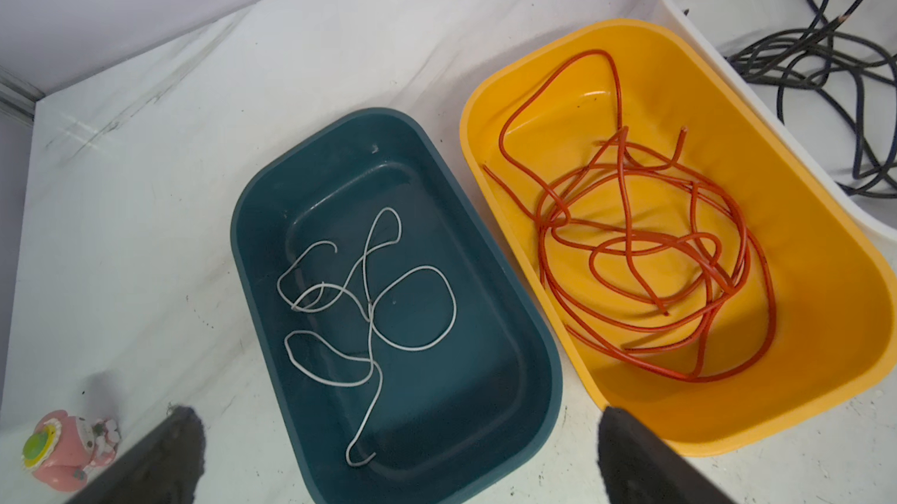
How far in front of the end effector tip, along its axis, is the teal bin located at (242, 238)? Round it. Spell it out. twenty centimetres
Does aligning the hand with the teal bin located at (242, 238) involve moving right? no
